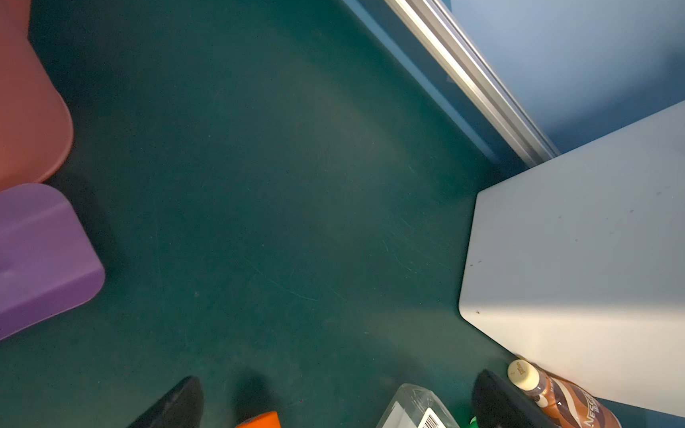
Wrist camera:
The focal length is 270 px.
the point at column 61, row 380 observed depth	0.147 m
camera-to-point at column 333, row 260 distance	0.259 m
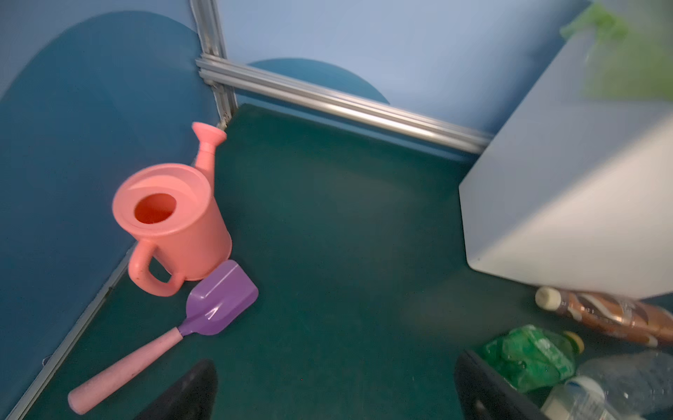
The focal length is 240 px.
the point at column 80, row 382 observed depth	0.256 m
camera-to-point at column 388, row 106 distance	0.455 m
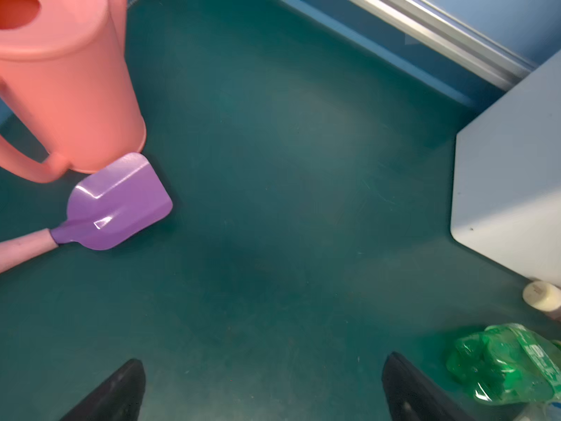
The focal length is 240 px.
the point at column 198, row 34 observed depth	0.330 m
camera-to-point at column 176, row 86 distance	0.289 m
